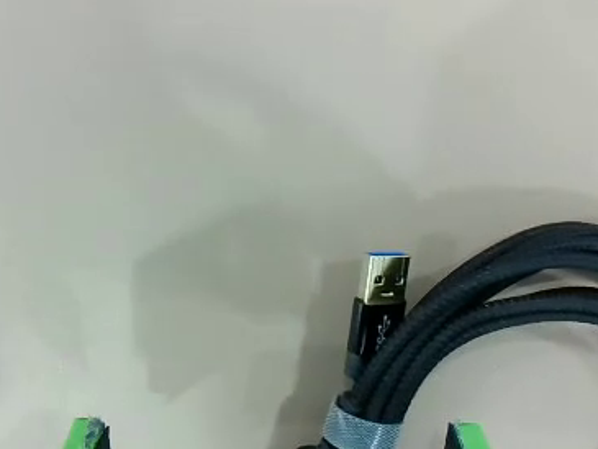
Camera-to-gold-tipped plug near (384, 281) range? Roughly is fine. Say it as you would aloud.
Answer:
six inches
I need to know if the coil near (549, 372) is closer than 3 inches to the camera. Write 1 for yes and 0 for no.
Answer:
0
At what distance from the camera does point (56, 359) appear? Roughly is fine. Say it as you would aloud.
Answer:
six inches
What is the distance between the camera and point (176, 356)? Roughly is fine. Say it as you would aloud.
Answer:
six inches
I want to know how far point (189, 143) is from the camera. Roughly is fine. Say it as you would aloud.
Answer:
six inches
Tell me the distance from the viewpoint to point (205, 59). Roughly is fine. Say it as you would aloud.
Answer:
six inches
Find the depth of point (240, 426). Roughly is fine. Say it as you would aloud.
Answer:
seven inches
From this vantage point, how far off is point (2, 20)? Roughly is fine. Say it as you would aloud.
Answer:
six inches
